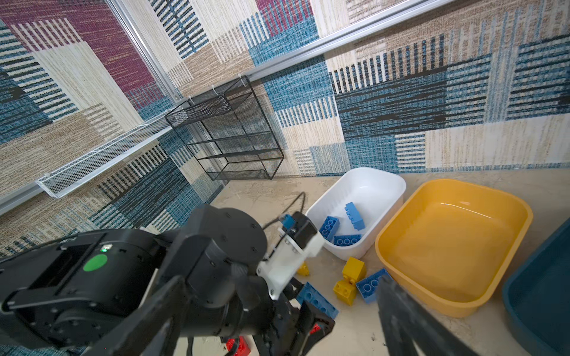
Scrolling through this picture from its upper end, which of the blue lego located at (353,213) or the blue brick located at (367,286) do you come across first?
the blue lego
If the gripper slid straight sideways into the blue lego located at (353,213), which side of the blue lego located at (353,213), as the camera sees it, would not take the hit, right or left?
right
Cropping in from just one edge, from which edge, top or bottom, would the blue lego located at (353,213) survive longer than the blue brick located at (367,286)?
bottom
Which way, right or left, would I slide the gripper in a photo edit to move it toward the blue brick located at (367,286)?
right
